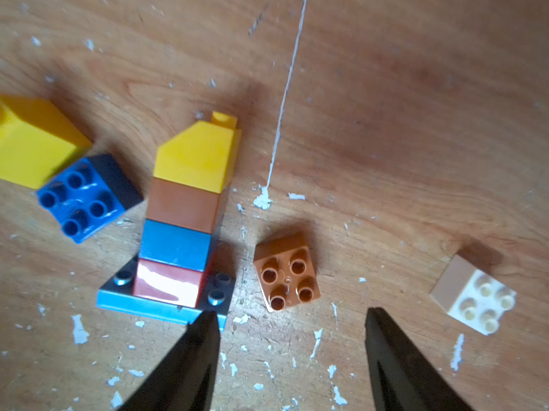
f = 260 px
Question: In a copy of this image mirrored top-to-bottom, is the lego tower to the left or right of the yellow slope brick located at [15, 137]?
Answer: Right

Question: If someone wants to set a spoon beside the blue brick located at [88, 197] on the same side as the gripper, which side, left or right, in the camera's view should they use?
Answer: Right

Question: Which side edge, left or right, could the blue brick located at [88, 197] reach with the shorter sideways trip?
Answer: Left

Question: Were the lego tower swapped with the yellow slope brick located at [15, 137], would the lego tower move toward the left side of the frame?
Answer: Yes

